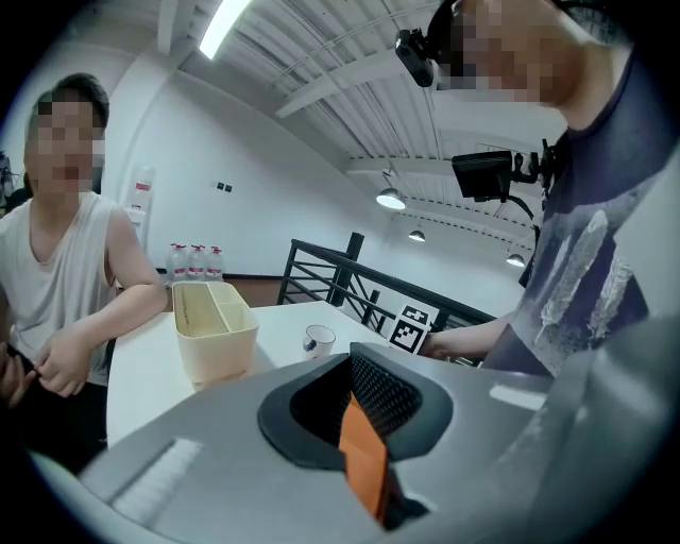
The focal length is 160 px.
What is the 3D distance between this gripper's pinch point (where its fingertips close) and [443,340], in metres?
0.257

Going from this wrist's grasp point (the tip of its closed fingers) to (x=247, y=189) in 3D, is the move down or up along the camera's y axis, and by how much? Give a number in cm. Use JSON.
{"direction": "up", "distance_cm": 128.1}

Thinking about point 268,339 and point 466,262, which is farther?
point 466,262

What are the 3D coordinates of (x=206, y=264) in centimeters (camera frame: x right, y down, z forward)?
(-182.5, -8.3, 176.5)

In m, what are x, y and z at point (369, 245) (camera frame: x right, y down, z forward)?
(0.768, -0.719, 4.671)

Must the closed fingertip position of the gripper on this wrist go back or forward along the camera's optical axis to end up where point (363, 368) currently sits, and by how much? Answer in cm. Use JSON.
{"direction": "back", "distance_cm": 2.3}

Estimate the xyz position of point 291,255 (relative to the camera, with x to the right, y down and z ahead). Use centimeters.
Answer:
(-51.2, -14.6, 154.5)

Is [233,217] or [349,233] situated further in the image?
[349,233]

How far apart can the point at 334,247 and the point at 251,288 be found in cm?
204.6

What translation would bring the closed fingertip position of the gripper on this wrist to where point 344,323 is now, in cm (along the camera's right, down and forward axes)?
(-0.1, 18.9, 59.5)

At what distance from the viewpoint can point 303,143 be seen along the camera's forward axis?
242.0cm

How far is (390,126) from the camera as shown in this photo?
1.919 m

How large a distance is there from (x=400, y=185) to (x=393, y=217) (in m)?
1.282

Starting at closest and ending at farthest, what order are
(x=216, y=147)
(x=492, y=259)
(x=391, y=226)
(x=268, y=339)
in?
(x=268, y=339) < (x=216, y=147) < (x=492, y=259) < (x=391, y=226)

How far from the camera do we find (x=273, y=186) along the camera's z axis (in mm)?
2351

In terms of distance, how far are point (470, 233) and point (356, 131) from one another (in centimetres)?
372.5

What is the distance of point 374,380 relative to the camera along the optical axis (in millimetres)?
77

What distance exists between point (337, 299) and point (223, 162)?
2.598m

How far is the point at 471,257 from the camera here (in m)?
3.522

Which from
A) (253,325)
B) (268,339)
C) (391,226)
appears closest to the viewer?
(253,325)

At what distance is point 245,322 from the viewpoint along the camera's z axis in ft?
1.037

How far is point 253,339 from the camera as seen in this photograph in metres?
0.272

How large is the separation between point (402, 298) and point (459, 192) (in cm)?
274.5

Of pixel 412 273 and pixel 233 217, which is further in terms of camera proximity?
pixel 412 273

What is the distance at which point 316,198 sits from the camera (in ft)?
9.798

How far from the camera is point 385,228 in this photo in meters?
5.063

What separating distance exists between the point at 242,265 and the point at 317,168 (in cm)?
225.3
